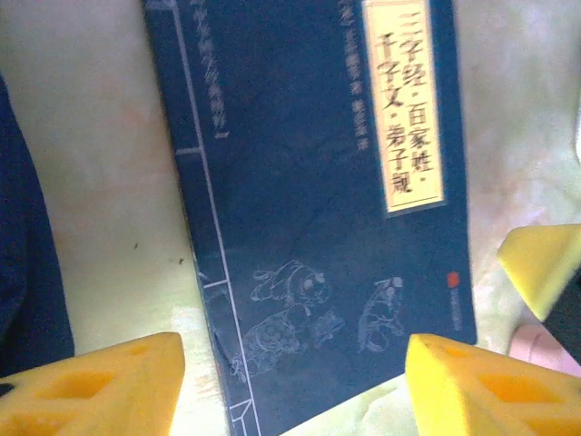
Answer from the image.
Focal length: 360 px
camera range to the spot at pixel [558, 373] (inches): 2.7
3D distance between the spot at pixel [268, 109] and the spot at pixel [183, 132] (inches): 1.3
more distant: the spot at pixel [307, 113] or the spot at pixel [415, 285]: spot at pixel [415, 285]
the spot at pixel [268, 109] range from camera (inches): 5.4
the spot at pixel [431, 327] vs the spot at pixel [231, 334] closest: spot at pixel [231, 334]
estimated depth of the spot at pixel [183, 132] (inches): 4.9
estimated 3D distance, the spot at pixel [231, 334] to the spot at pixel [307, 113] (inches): 3.6
